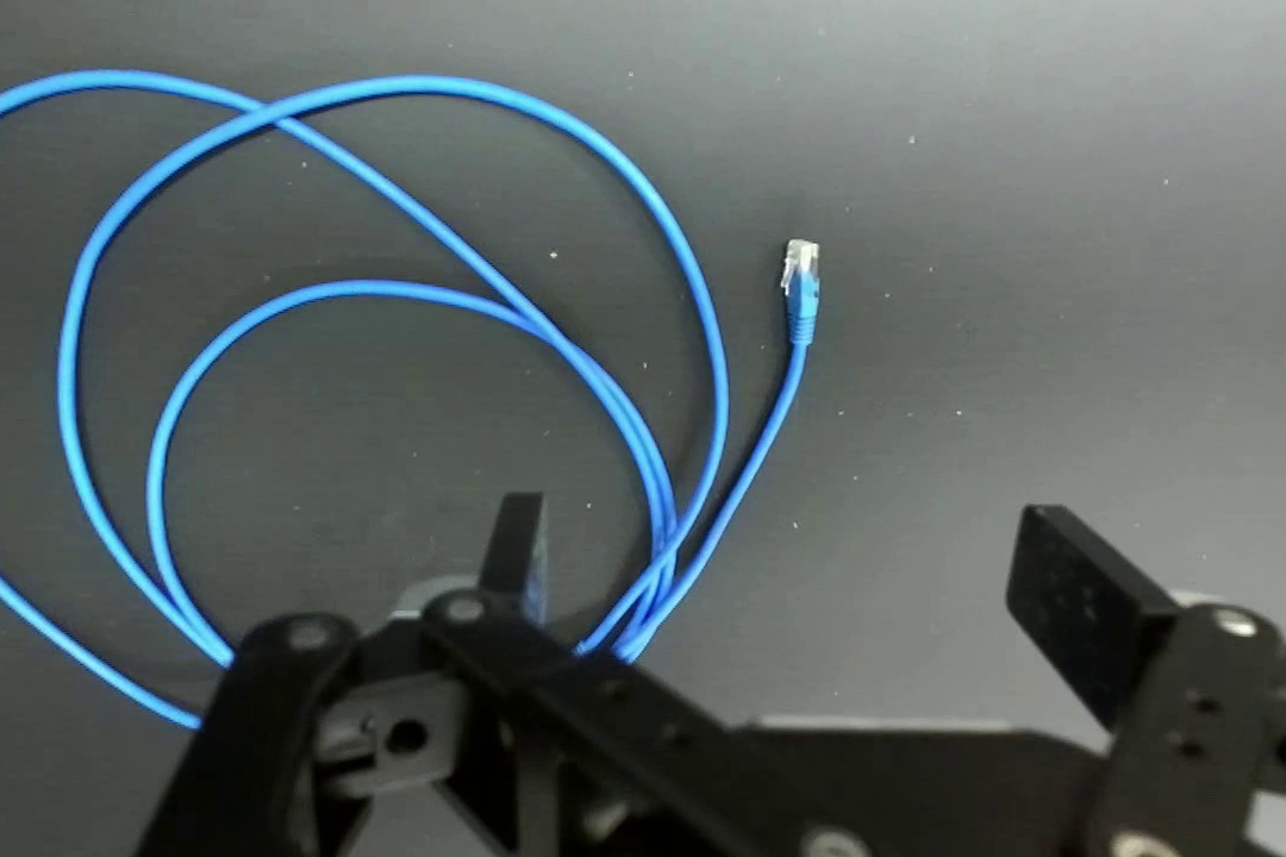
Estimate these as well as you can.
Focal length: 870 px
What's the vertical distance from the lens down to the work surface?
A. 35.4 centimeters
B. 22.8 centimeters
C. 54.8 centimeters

A.

